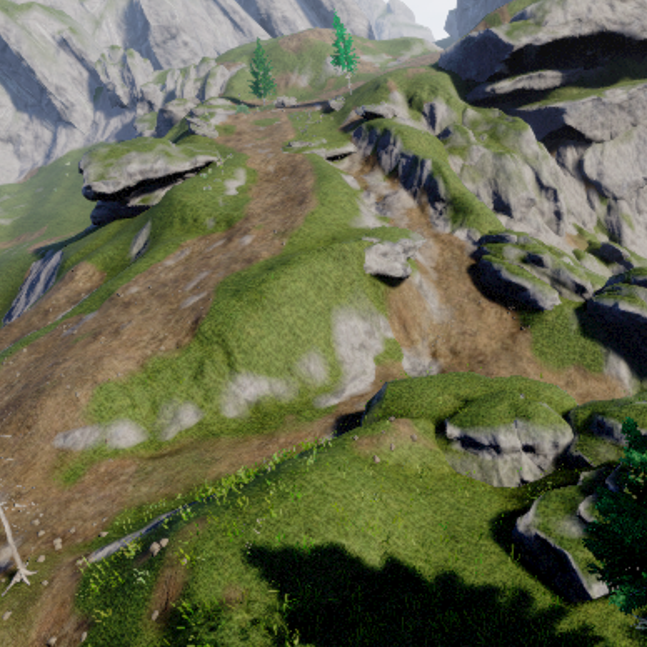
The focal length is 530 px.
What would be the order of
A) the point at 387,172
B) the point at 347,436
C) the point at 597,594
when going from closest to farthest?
the point at 597,594, the point at 347,436, the point at 387,172

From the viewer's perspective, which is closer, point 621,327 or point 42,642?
point 42,642

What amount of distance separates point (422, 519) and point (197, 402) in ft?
50.2

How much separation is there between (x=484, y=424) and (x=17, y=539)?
19.4m

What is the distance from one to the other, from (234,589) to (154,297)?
932 inches

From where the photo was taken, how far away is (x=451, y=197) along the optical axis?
4517 centimetres

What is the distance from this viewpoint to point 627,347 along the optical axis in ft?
107

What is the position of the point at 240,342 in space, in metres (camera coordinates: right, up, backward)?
(-4.65, -0.88, -32.30)

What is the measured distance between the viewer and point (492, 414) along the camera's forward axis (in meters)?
23.2

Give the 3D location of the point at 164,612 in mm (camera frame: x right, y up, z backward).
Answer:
(-4575, -8366, -18054)

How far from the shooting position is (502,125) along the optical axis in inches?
2261

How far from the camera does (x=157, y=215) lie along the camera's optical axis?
48.5 m

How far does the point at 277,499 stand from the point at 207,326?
15.5m

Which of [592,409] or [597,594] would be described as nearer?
[597,594]

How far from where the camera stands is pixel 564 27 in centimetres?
5628

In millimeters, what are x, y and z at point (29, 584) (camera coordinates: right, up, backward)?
(-10213, -8930, -21872)

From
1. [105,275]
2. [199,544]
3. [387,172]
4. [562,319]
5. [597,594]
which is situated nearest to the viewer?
[597,594]

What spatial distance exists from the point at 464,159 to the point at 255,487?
46.2 m

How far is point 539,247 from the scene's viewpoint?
37.6 meters

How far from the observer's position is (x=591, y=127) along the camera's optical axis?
193 ft

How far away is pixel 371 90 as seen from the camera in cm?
6566

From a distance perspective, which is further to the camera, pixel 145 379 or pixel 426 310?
pixel 426 310

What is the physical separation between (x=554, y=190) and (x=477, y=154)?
30.0 feet
